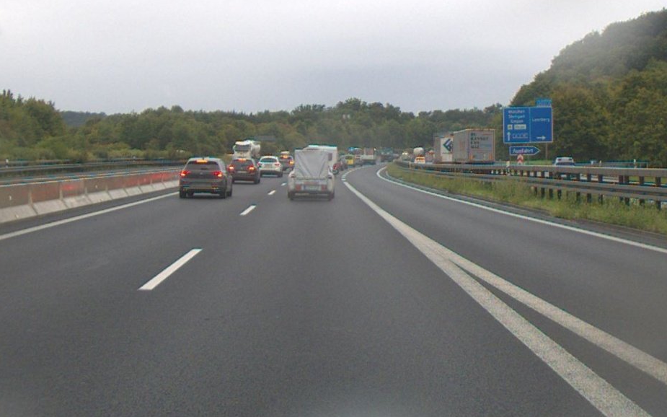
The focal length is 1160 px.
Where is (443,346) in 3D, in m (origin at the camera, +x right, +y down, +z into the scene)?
(0.91, 1.09, 9.72)

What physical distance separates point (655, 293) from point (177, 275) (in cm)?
601

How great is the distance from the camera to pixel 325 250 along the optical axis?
19354 millimetres

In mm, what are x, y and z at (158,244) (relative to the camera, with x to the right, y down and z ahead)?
(-3074, 605, 20599)

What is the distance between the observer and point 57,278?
1478 cm

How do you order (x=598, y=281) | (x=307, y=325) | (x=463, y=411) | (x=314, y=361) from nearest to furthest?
(x=463, y=411) → (x=314, y=361) → (x=307, y=325) → (x=598, y=281)

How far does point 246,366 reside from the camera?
8652 millimetres

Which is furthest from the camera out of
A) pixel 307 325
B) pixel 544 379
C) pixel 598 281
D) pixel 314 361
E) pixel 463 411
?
pixel 598 281

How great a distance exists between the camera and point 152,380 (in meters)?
8.24

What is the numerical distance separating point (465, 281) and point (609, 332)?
13.8ft

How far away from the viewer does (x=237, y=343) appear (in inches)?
385

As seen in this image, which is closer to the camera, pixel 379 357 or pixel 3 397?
pixel 3 397

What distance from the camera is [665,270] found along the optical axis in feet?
54.5

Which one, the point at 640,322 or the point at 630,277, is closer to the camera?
the point at 640,322

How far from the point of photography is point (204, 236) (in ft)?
74.4

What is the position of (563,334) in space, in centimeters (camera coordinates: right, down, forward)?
(205, 107, 1041)

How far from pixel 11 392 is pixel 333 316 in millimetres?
4182

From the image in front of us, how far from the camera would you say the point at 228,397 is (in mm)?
7642

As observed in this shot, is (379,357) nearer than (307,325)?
Yes

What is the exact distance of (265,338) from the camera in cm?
996

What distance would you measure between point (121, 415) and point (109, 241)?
47.7 ft

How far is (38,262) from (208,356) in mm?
8455

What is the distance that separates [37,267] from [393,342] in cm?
811
